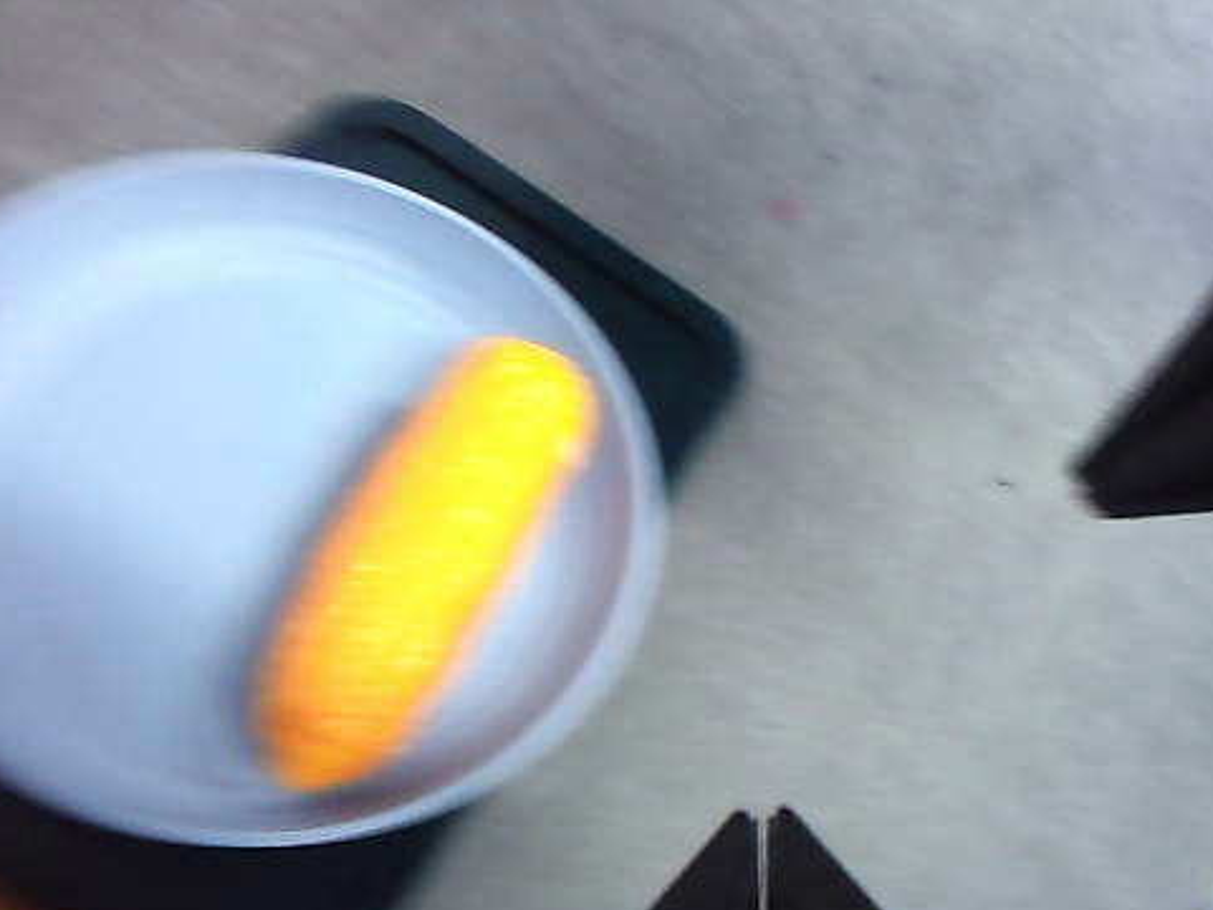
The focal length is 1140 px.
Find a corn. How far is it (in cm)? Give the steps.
Pixel: (428, 559)
Opposite edges: (274, 777), (553, 353)
Size in pixels = √((553 − 274)² + (777 − 353)²) = 508 px
Real size ≈ 13.7 cm
Distance from the camera = focal length × real size ÷ size in pixels = 1140 × 13.7 ÷ 508 = 30.7 cm
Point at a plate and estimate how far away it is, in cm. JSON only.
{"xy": [114, 362], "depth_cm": 33.4}
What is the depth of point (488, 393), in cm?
32.0
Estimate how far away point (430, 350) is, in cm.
36.7
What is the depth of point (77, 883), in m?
0.284
